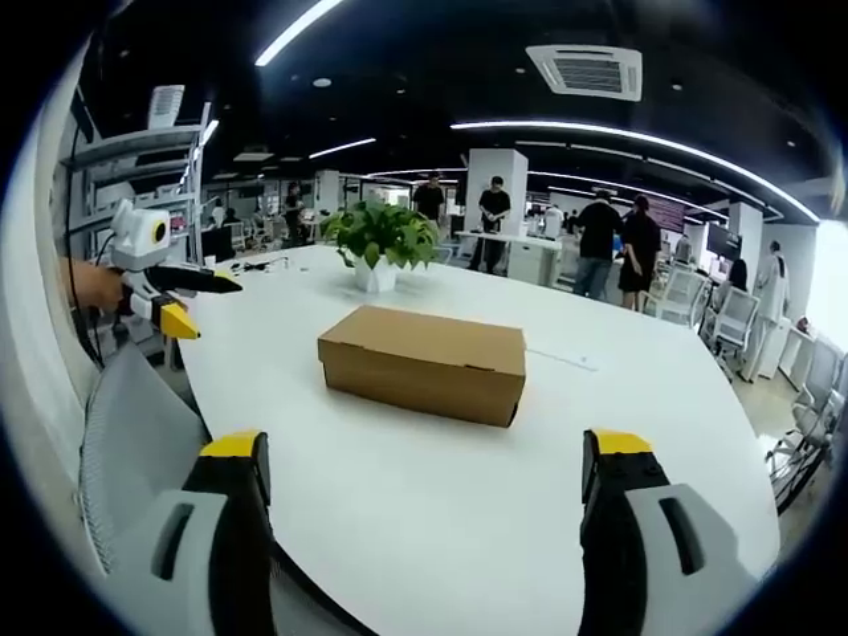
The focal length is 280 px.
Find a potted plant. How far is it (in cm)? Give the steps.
Pixel: (378, 237)
Edge pixels: (359, 203), (404, 266)
Size in the image = √((404 - 359)² + (266 - 203)²) = 77 px
Real size ≈ 24.0 cm
Depth = focal length · real size / size in the image = 280 · 24.0 / 77 = 87.3 cm
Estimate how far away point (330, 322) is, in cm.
66.9
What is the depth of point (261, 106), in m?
2.734
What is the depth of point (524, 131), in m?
4.028
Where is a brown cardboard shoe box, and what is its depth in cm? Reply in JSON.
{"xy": [448, 367], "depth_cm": 34.8}
